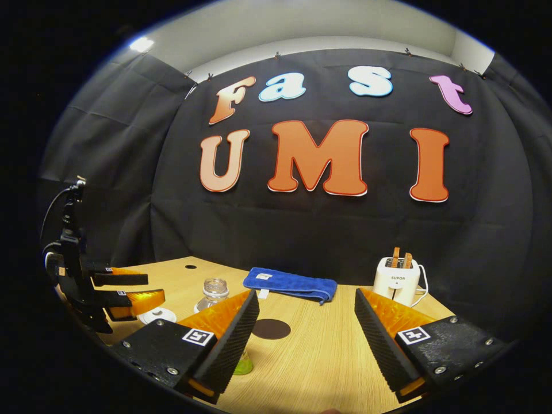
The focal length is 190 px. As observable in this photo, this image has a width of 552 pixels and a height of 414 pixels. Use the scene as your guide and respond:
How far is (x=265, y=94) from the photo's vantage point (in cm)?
70.8

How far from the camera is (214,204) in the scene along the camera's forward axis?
0.774 meters

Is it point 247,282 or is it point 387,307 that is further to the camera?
point 247,282

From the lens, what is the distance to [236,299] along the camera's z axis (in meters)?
0.126

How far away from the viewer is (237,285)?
0.569 metres

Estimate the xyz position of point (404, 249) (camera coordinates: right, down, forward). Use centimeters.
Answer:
(39.8, 15.3, 46.2)

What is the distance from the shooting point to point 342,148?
1.791ft

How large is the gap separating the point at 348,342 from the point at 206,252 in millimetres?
717

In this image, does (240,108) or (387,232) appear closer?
(387,232)

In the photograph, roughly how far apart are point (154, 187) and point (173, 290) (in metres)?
0.813

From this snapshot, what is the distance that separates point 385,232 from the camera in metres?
0.493

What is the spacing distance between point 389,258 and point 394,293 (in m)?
0.163

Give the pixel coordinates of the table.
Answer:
(309, 362)

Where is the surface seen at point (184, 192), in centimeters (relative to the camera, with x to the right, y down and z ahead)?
(-47.4, -8.3, 86.3)

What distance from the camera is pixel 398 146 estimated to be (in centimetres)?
46.5

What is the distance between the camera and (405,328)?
0.201ft

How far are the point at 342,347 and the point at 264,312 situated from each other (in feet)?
0.745
